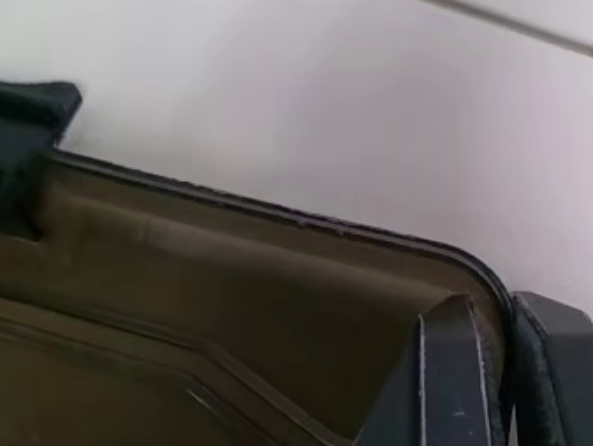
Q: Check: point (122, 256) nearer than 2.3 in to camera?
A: Nope
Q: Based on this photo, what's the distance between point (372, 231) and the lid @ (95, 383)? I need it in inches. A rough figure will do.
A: 2
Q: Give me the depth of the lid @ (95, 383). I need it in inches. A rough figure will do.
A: 5
